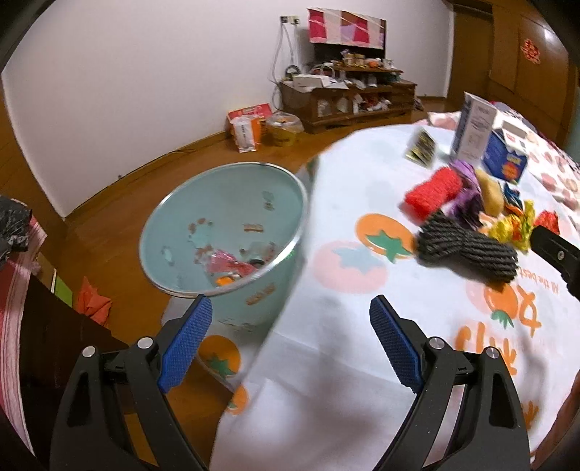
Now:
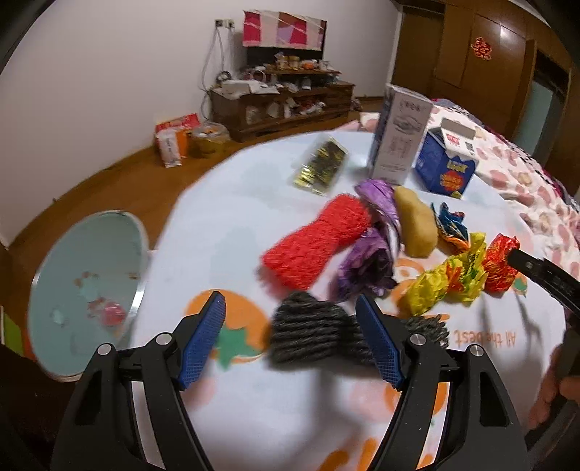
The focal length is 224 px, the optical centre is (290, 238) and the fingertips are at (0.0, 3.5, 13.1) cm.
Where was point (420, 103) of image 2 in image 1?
[489, 109]
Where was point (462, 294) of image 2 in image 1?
[521, 243]
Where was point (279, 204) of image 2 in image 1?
[400, 169]
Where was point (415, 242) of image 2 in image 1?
[490, 204]
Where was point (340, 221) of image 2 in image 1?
[447, 181]
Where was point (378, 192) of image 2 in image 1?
[465, 167]
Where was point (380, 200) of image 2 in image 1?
[467, 173]
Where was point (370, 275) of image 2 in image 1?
[468, 216]
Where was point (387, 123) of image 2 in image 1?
[467, 121]
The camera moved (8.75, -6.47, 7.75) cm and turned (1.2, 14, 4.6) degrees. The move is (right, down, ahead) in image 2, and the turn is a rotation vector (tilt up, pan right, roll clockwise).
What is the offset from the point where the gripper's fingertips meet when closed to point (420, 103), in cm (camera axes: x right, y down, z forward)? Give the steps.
Same point in image 1: (489, 109)
Lens distortion: too large to triangulate
Estimated depth ≈ 19.4 cm
Right of the camera ≈ 15.3 cm
Down from the camera ≈ -15.8 cm
From the fingertips = (right, down, depth) − fingertips = (15.3, -15.8, 19.4) − (0.0, 3.5, 13.1) = (15.3, -19.3, 6.3) cm
Between the fingers? no
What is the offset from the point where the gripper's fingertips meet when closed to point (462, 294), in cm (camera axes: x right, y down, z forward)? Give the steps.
Same point in image 1: (521, 243)
Lens distortion: too large to triangulate
Estimated depth ≈ 16.1 cm
Right of the camera ≈ 16.4 cm
Down from the camera ≈ 5.3 cm
From the fingertips = (right, down, depth) − fingertips = (16.4, 5.3, 16.1) − (0.0, 3.5, 13.1) = (16.4, 1.8, 3.0) cm
Between the fingers? no
